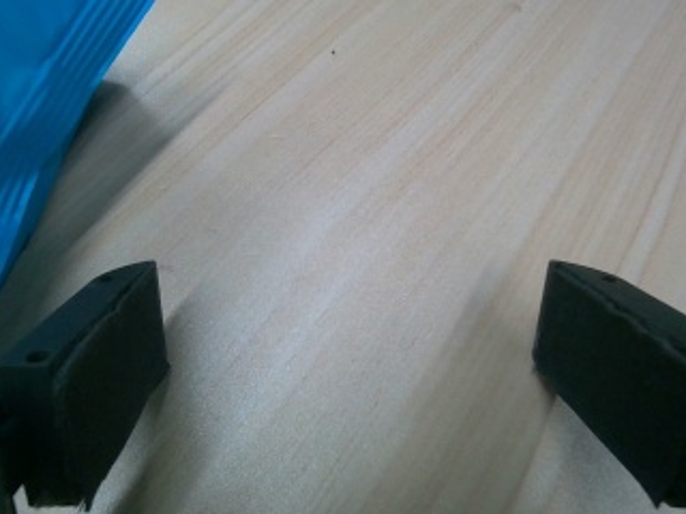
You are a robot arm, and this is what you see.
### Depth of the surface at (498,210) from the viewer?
Approx. 12.5 centimeters

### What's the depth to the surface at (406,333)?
Approx. 10.7 centimeters

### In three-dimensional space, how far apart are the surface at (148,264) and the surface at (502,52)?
Approx. 13.3 centimeters

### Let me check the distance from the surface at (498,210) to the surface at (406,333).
Approx. 4.3 centimeters

